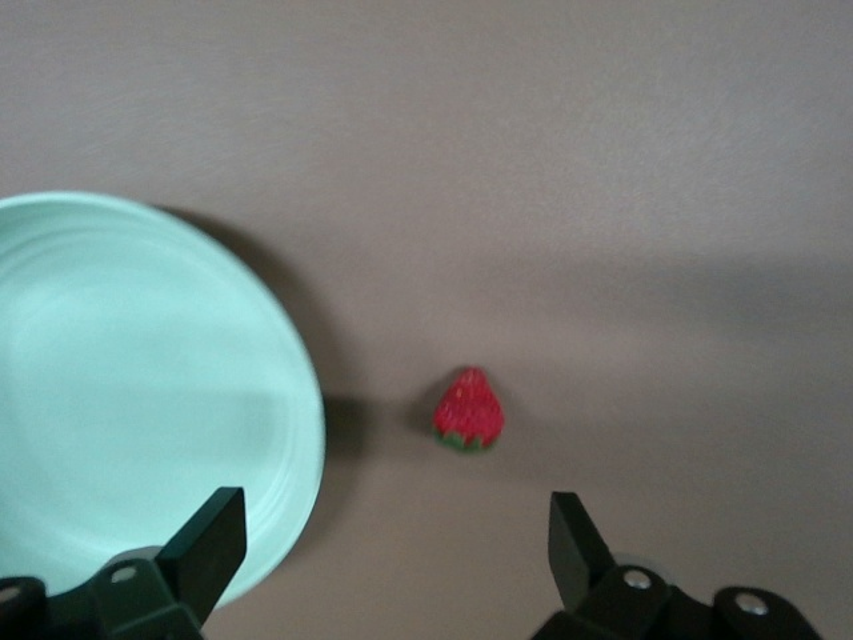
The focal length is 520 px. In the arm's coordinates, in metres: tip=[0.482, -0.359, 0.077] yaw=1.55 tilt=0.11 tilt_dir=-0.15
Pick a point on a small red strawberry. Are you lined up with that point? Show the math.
Small red strawberry: at (469, 414)
Where the gripper would land: (411, 422)
Error right in the image ≈ 0.027 m
Error up in the image ≈ 0.012 m
Image right, in the arm's axes = (cos(yaw), sin(yaw)) = (cos(1.55), sin(1.55)) = (0.021, 1.000)
Image up, in the arm's axes = (-sin(yaw), cos(yaw)) = (-1.000, 0.021)
Move = error right · image right + error up · image up = 0.027 · (0.021, 1.000) + 0.012 · (-1.000, 0.021) = (-0.011, 0.027) m
New position = tip + move = (0.482, -0.359) + (-0.011, 0.027) = (0.471, -0.332) m
Distance to move = √((-0.011)² + 0.027²) = 0.029 m
Lined up (within 0.02 m)? 0.029 ≥ 0.02, so no
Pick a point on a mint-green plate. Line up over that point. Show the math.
Mint-green plate: at (157, 380)
Where the gripper would land: (411, 422)
Error right in the image ≈ -0.118 m
Error up in the image ≈ 0.024 m
Image right, in the arm's axes = (cos(yaw), sin(yaw)) = (cos(1.55), sin(1.55)) = (0.021, 1.000)
Image up, in the arm's axes = (-sin(yaw), cos(yaw)) = (-1.000, 0.021)
Move = error right · image right + error up · image up = -0.118 · (0.021, 1.000) + 0.024 · (-1.000, 0.021) = (-0.026, -0.117) m
New position = tip + move = (0.482, -0.359) + (-0.026, -0.117) = (0.456, -0.476) m
Distance to move = √((-0.026)² + (-0.117)²) = 0.120 m
Lined up before moving (within 0.02 m)? 0.120 ≥ 0.02, so no
